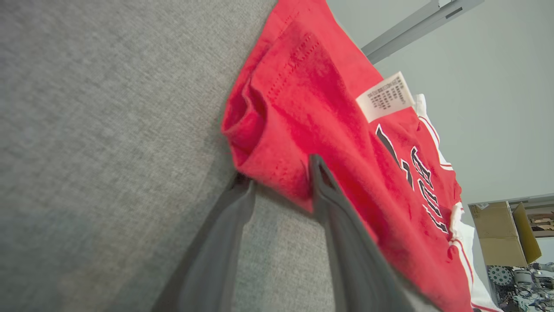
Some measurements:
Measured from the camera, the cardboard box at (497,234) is 869 mm away.
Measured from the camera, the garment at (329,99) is 131 mm away.
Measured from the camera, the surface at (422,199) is 214 mm away.
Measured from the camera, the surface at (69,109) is 63 mm away.
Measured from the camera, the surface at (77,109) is 64 mm away.
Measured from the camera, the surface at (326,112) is 127 mm away.
